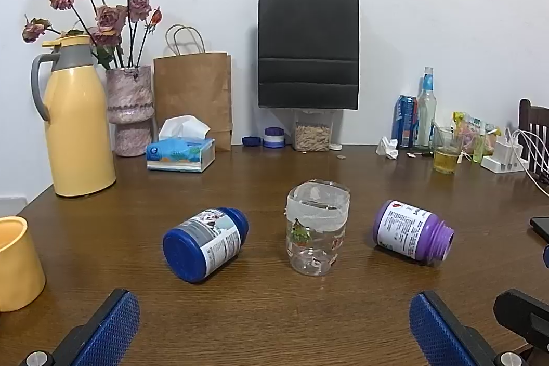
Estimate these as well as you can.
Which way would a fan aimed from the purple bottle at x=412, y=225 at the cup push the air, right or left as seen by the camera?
left

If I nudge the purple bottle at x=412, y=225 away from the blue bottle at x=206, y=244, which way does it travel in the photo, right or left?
right

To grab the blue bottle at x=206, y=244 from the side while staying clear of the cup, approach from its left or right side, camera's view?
left

